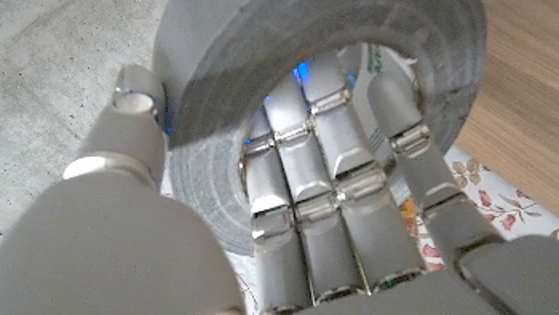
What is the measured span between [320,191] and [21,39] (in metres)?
0.853

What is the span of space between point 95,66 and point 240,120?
2.892ft

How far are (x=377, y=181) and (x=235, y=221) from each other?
2.15 inches

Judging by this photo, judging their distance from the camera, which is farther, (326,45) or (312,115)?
(312,115)

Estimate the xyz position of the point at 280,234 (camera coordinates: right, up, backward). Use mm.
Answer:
(0, -23, -111)

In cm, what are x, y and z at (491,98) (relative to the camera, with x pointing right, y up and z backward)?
(25.5, 6.3, -46.0)

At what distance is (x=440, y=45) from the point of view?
117mm

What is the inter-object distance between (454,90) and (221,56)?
3.29 inches

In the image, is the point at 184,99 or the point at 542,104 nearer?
the point at 184,99

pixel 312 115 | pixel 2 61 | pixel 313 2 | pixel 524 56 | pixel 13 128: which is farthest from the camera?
pixel 13 128

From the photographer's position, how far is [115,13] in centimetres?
82.9

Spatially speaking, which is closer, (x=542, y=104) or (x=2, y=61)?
(x=542, y=104)

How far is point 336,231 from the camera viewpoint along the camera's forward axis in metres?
0.107

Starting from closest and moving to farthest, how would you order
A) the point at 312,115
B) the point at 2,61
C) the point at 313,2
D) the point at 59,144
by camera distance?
the point at 313,2 → the point at 312,115 → the point at 2,61 → the point at 59,144

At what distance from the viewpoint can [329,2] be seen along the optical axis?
97 mm

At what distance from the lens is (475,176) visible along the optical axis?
0.543m

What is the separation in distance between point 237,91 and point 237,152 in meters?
0.020

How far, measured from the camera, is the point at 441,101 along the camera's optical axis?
0.433ft

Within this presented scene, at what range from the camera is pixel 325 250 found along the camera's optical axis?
10.4 centimetres

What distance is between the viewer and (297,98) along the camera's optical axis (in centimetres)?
12.5

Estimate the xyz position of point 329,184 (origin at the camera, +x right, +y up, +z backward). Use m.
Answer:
(0.016, -0.008, -0.114)

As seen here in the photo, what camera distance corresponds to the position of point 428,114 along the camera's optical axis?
13.4 cm
